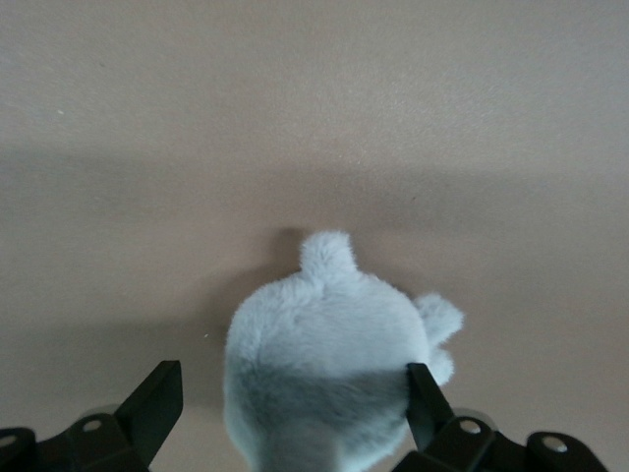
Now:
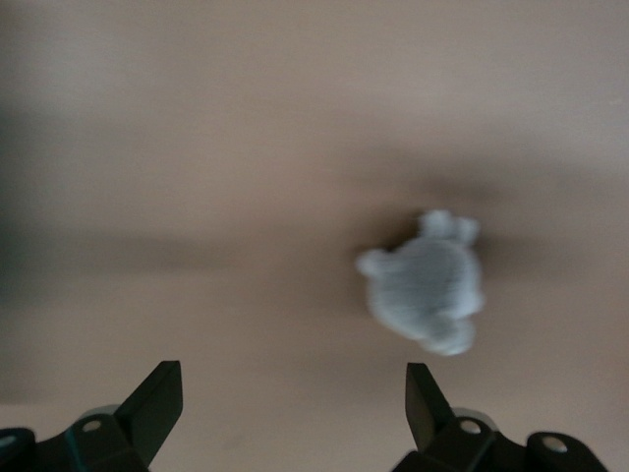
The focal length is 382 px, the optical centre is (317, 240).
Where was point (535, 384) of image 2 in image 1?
out of view
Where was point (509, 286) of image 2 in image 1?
[475, 327]
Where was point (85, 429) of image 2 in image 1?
on the gripper
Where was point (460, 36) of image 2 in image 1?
out of view
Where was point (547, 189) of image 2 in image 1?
[525, 144]
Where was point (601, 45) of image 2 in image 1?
out of view
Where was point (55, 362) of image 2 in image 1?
out of view
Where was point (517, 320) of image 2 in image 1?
[495, 384]
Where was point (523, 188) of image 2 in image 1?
[480, 143]
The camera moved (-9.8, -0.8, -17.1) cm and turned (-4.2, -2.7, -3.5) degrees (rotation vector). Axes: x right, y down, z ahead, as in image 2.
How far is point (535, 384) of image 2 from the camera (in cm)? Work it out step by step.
Match in image 1: out of view, so can't triangulate
Estimated depth ~ 42.7 cm
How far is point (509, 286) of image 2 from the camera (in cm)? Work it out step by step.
Match in image 1: (475, 327)
Lens distortion: small
With the camera's turn undone = (475, 327) rotated by (4.2, 2.7, 3.5) degrees = (489, 309)
Shift in y = 309 - 286 = 23 px
Pixels from centre = 309 - 240 = 69 px
Depth = (focal length * move down - pixels from centre * move ahead) / shift = (382 * (-0.8) - 69 * (-17.1)) / 23 = (-305.6 - (-1179.9)) / 23 = 874.3 / 23 = 38.0 cm
